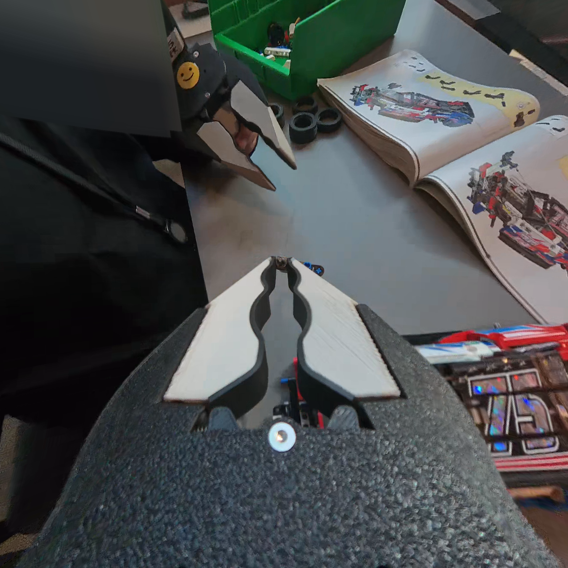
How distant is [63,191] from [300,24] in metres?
0.352

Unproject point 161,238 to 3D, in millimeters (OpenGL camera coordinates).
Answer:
(-146, 54, -284)

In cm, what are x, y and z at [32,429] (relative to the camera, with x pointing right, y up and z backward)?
(-30.3, -17.5, -28.7)

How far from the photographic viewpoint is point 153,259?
0.869 ft

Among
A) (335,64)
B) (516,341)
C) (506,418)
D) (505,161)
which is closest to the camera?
(506,418)

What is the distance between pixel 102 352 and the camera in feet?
0.724

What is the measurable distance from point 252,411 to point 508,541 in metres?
0.223

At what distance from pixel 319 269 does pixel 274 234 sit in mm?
81

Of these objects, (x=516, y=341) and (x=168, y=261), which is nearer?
(x=516, y=341)

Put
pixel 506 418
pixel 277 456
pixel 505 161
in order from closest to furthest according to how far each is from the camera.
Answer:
pixel 277 456, pixel 506 418, pixel 505 161

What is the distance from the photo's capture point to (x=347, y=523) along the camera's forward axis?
0.040 m

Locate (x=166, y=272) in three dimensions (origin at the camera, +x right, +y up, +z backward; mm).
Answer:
(-136, 13, -275)

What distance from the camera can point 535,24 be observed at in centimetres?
40.5

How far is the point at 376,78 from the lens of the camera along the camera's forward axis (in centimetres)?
39.4

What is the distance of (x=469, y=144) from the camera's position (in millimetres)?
302

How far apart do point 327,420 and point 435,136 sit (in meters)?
0.349

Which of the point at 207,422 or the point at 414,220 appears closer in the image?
the point at 207,422

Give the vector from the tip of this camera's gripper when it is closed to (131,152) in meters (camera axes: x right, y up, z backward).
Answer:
(-0.193, 0.153, -0.150)

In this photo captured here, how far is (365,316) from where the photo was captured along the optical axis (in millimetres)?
91

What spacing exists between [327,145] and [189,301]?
1.007ft

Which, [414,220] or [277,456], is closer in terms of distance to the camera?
[277,456]

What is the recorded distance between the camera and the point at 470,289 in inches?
10.24

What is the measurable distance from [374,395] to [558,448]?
0.594 feet

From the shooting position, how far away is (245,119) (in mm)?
245

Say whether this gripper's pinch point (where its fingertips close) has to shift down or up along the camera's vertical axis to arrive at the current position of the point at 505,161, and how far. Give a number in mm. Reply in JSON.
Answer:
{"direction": "up", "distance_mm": 129}

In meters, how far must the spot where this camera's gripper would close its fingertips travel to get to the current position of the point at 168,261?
0.187

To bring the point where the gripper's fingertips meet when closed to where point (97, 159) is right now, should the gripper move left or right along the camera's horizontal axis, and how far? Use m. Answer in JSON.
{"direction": "left", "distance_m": 0.198}
